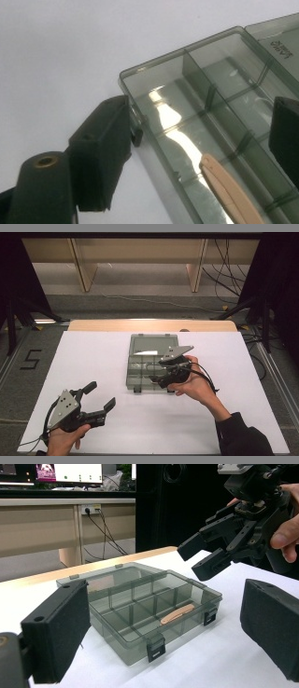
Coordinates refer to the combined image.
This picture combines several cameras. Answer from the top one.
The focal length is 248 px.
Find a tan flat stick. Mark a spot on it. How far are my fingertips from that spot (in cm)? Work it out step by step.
Where the fingertips would meet: at (197, 109), depth ≈ 11.2 cm
Tan flat stick: at (232, 192), depth ≈ 18.5 cm
Ahead = object depth - fingertip depth = 18.5 - 11.2 = 7.3 cm
Right of the fingertips ≈ 3.2 cm
Down from the fingertips ≈ 6.6 cm
Straight-line distance = sqrt(ahead^2 + right^2 + down^2) = sqrt(7.3^2 + 3.2^2 + 6.6^2) = 10.3 cm
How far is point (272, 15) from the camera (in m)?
0.32
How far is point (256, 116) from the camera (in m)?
0.23
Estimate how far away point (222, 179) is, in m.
0.19
